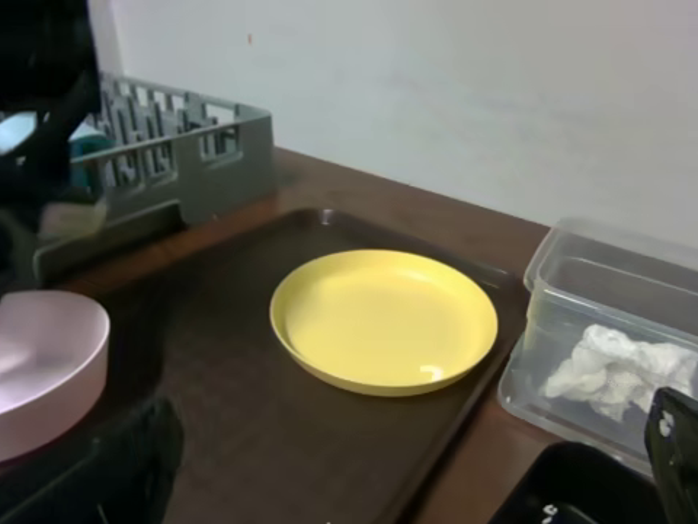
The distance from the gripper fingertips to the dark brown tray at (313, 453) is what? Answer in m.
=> 0.214 m
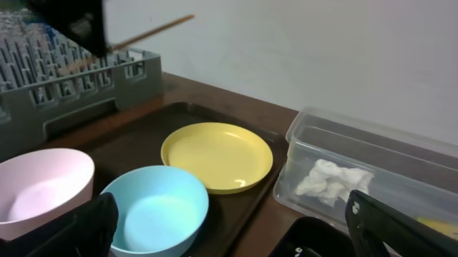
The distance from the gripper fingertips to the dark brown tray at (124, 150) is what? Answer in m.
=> 0.347 m
